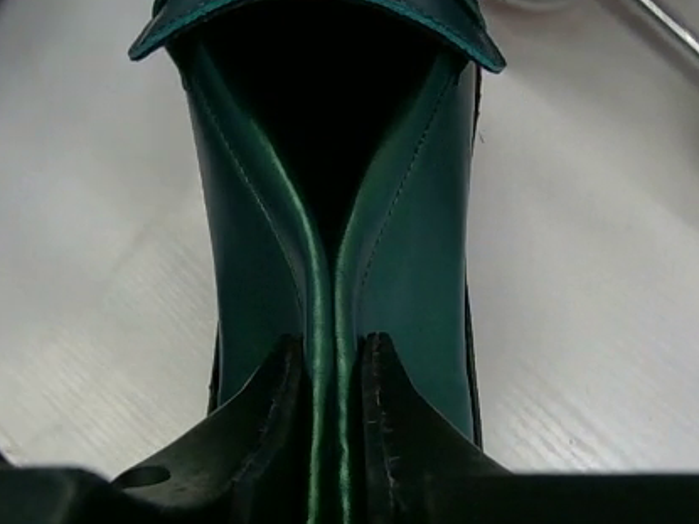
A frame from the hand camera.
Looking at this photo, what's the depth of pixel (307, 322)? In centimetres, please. 12.6 centimetres
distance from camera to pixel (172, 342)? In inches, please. 11.5 inches
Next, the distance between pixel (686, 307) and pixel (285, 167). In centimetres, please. 21.7 centimetres
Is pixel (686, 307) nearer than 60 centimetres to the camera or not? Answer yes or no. yes
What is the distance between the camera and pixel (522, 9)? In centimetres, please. 32.5 centimetres
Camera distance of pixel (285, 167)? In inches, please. 5.6 inches
